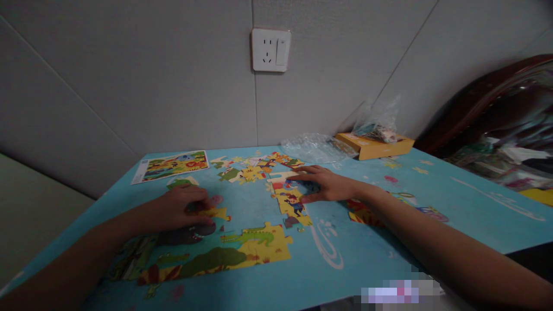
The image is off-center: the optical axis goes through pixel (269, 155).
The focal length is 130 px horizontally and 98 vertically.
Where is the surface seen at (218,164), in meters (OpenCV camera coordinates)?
(-0.153, 0.038, 0.403)

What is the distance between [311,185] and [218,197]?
22.2 centimetres

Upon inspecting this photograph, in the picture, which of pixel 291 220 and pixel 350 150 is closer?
pixel 291 220

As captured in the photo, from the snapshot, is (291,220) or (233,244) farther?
(291,220)

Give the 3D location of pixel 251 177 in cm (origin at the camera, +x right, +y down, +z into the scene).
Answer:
(-4.7, 7.9, 35.6)

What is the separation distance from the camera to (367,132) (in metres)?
0.464

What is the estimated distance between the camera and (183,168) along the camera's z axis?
0.381m

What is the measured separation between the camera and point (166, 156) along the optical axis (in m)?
0.447

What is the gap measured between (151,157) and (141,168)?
0.073 m

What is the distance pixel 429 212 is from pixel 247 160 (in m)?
0.449

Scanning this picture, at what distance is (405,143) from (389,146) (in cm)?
6.7

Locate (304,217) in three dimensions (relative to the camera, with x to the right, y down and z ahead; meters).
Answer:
(0.068, 0.162, 0.260)

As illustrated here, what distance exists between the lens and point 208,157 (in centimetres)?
43.6

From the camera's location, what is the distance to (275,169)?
38.7 centimetres

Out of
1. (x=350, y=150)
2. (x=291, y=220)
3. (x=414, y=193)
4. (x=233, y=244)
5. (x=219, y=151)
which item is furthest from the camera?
(x=219, y=151)

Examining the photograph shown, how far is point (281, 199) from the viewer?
296mm

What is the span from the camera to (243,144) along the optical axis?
1.618ft

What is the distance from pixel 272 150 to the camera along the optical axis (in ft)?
1.603

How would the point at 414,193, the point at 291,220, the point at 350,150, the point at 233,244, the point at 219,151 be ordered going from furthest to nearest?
the point at 219,151
the point at 350,150
the point at 414,193
the point at 291,220
the point at 233,244

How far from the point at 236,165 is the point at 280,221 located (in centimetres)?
22.6

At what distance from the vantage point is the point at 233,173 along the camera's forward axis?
36.7 cm

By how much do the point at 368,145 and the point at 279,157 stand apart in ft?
0.950

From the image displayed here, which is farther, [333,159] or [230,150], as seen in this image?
[230,150]
